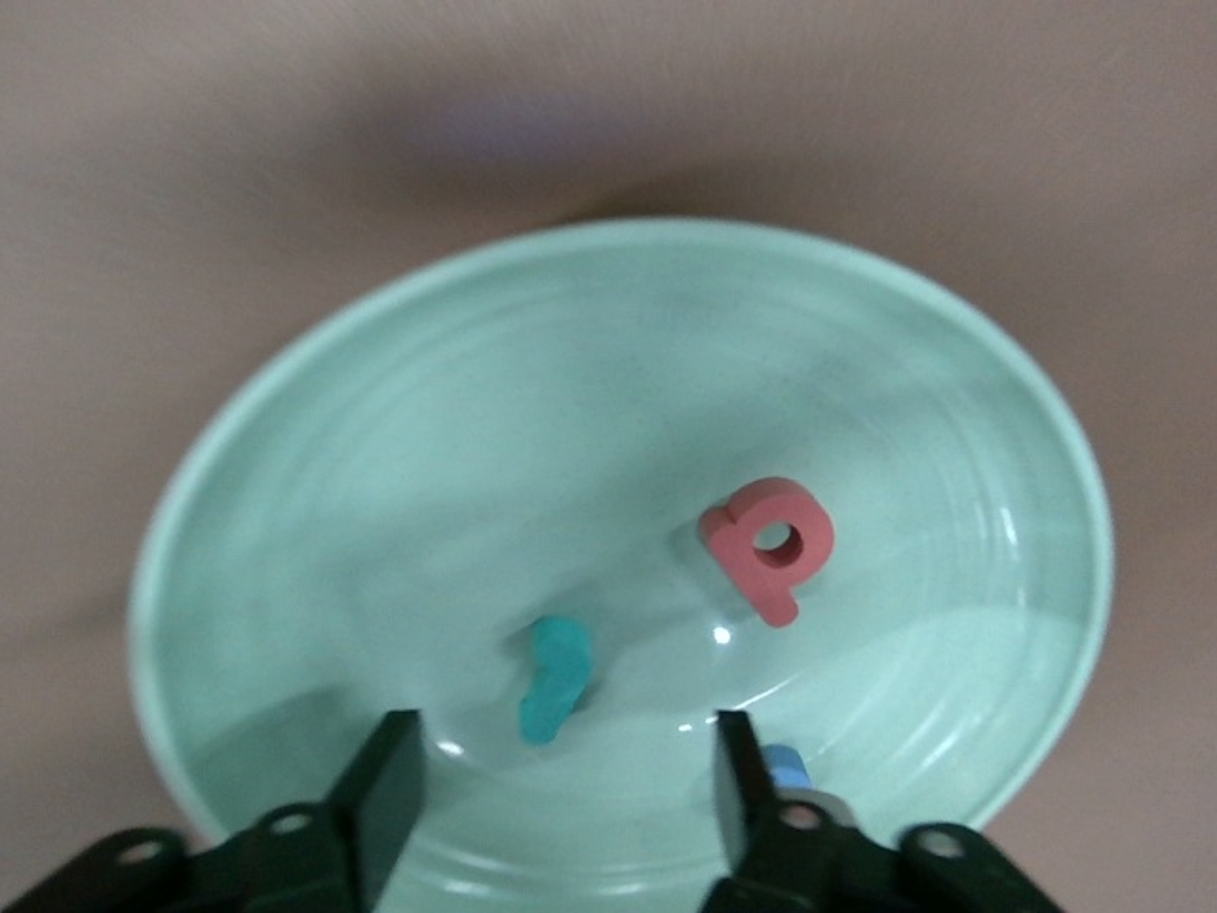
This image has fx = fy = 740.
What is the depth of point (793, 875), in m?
0.10
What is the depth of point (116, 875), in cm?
9.8
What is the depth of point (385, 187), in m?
0.13
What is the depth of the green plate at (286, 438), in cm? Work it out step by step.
Actual span ≈ 18.3 cm
Edge pixels: (137, 566), (1111, 566)
Apparent span = 1111 − 137 = 974 px
Distance = focal length × actual span ÷ apparent span = 740 × 18.3 ÷ 974 = 13.9 cm
